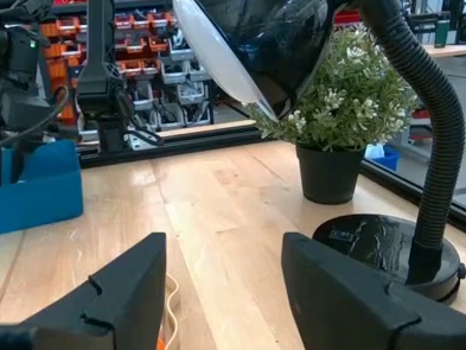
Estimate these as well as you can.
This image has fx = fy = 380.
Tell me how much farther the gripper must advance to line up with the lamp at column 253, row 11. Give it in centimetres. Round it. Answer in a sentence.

Ignoring sideways offset, the lamp at column 253, row 11 is ahead of the fingertips along the approach axis by 15cm.

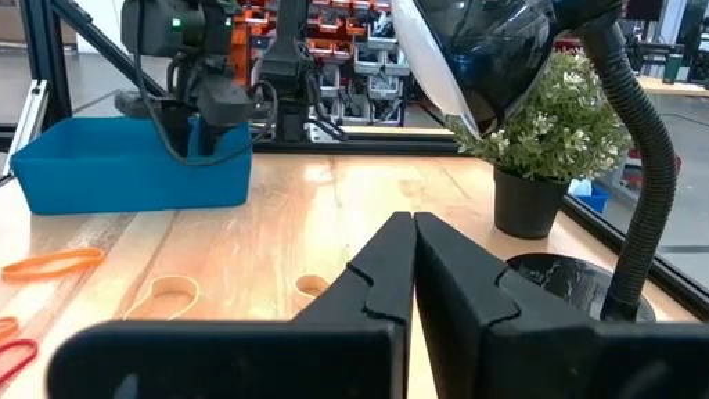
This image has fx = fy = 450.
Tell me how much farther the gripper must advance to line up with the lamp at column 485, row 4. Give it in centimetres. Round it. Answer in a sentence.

Ignoring sideways offset, the lamp at column 485, row 4 is ahead of the fingertips along the approach axis by 18cm.

